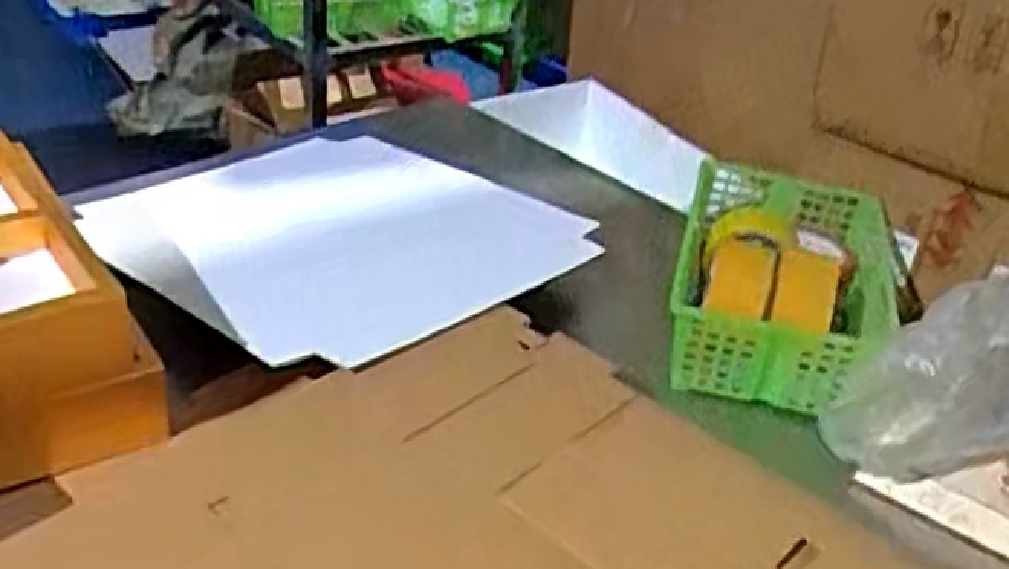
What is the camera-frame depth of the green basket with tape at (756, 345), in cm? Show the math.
Opposite edges: (786, 176), (786, 410)
Real size across the view ≈ 24.2 cm
Size in pixels = 410 - 176 = 234 px
Focal length ≈ 1050 px
Depth = focal length · real size / size in pixels = 1050 · 24.2 / 234 = 108.6 cm
